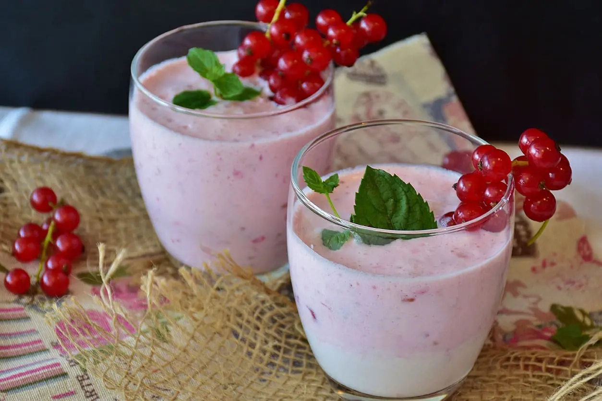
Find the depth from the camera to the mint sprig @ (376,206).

Roughly 0.372 meters from the viewpoint.

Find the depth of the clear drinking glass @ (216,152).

Roughly 0.413 meters from the viewpoint.

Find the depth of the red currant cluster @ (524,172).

Roughly 0.369 meters from the viewpoint.

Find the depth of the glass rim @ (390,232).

Roughly 0.348 meters from the viewpoint.

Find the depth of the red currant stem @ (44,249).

Roughly 0.454 meters from the viewpoint.

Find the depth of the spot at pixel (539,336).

Roughly 0.426 meters from the viewpoint.

